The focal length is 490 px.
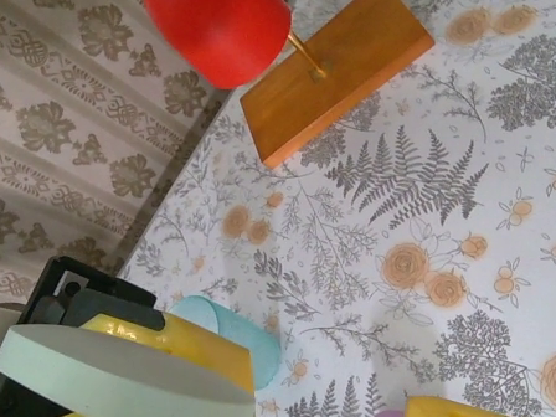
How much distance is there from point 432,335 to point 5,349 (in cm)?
32.9

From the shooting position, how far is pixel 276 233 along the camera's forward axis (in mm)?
510

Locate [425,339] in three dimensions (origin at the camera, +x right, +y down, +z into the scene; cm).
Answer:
(11.3, 10.1, 37.0)

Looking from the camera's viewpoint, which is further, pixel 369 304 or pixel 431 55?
pixel 431 55

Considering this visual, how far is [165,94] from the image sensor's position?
696mm

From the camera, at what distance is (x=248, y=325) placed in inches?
16.34

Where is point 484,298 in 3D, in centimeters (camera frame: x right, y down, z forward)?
(15.2, 6.7, 35.6)

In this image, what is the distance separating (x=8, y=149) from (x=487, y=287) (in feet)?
1.831

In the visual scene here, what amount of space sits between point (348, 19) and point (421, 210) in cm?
25.4

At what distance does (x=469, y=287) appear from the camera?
14.45 inches

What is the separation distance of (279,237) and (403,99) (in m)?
0.183

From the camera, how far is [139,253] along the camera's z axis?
2.125 feet

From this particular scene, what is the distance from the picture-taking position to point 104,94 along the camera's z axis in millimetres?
643

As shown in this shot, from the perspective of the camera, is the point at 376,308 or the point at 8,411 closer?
the point at 8,411

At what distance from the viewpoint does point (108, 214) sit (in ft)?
2.310

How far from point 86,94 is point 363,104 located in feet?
1.176

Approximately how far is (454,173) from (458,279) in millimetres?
94

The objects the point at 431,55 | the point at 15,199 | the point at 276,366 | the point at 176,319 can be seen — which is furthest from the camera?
the point at 15,199

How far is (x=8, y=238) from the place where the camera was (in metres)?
0.629

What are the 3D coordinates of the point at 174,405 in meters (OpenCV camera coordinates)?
(-0.018, 0.034, 0.081)

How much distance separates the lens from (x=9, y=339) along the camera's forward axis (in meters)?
0.100

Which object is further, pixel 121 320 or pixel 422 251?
pixel 422 251

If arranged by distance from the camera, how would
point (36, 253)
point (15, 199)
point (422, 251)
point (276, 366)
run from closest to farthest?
point (422, 251)
point (276, 366)
point (15, 199)
point (36, 253)
